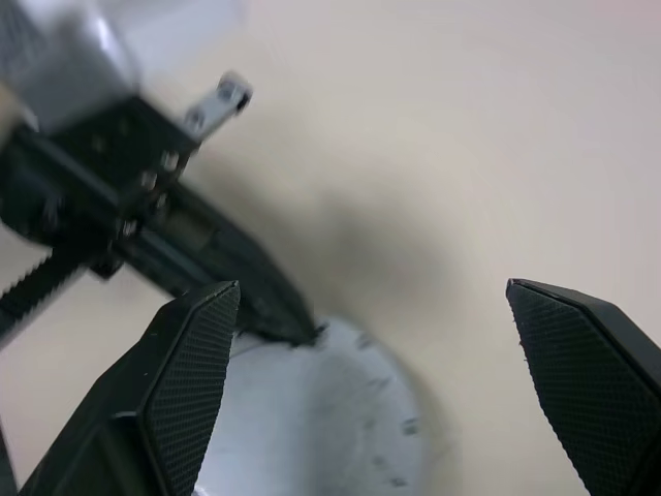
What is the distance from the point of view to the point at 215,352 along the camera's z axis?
8.4 centimetres

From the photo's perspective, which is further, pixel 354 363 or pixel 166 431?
pixel 354 363

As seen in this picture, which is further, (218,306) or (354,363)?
(354,363)

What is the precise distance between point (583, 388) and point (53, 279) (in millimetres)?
127

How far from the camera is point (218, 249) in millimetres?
130

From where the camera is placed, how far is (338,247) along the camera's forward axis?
20.4 centimetres

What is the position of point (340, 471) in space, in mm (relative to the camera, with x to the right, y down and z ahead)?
(4, 67, 123)

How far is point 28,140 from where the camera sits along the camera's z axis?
3.97 inches

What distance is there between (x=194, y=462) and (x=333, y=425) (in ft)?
0.219

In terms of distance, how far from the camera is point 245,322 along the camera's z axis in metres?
0.127

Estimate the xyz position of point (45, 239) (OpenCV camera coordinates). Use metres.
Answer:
(-0.076, -0.003, 0.110)

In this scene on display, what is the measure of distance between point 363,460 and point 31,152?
126 mm

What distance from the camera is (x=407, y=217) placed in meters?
0.208

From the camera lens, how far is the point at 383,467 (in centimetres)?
12.6

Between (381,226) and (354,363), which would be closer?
(354,363)

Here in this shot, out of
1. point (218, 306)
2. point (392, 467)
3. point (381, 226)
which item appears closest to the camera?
point (218, 306)

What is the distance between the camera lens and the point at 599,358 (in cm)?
6.8

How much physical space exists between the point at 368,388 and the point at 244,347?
0.145ft

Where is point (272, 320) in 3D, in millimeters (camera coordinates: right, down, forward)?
(-17, 22, 131)

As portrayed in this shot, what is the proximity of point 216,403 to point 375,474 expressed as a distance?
0.218 feet

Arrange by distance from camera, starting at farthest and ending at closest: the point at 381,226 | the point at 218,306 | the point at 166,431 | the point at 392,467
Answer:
the point at 381,226
the point at 392,467
the point at 218,306
the point at 166,431

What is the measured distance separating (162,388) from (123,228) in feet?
0.241

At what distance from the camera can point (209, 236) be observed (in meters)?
0.131
